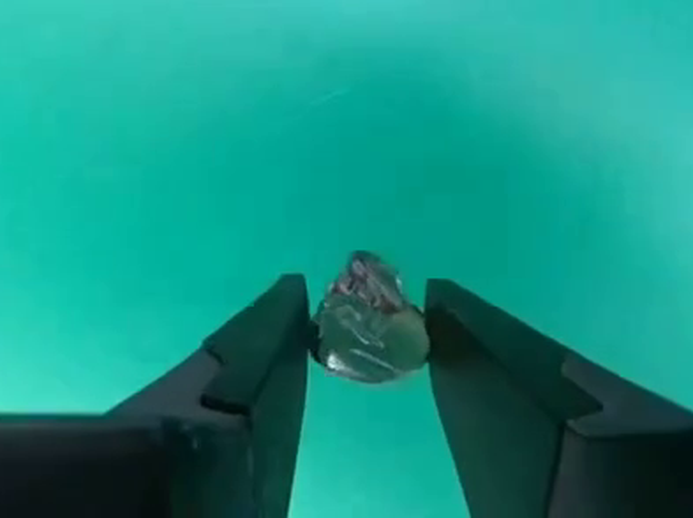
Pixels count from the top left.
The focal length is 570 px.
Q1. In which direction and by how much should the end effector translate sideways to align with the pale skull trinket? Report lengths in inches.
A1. Left 0.1 in

